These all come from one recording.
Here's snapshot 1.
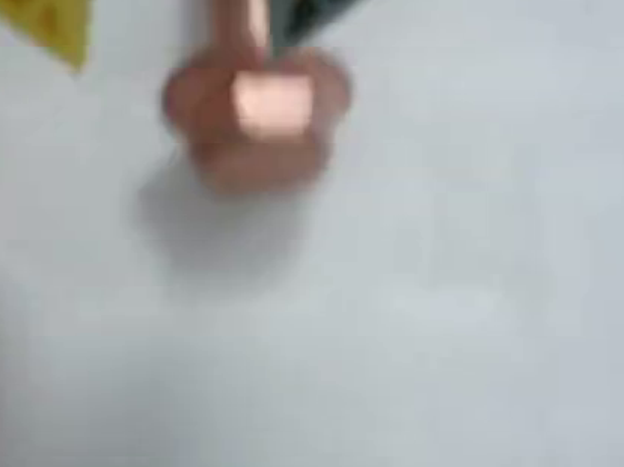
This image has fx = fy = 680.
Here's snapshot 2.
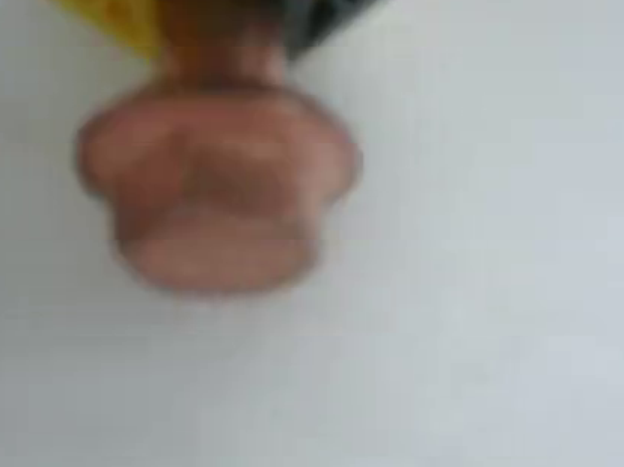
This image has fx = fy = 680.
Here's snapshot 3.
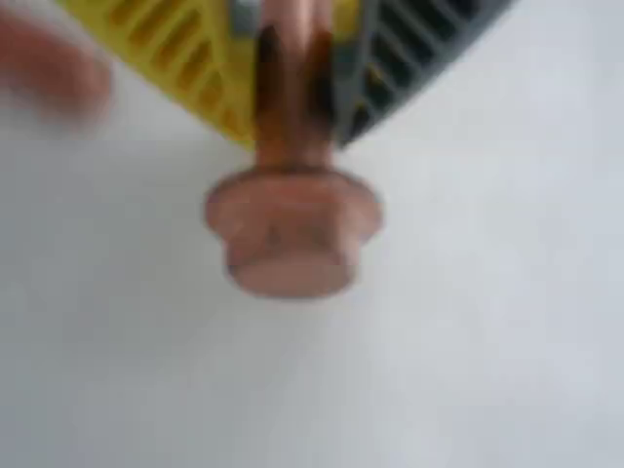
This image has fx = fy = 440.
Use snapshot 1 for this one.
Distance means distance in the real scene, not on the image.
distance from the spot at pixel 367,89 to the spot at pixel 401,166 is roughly 0.020 meters
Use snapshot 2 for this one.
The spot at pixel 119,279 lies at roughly 0.143 meters from the camera.
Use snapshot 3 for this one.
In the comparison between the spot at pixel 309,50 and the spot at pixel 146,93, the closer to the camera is the spot at pixel 309,50.
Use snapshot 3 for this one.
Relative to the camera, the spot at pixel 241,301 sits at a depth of 0.155 meters.
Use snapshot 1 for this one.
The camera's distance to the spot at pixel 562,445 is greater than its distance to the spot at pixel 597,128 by 0.032 meters.
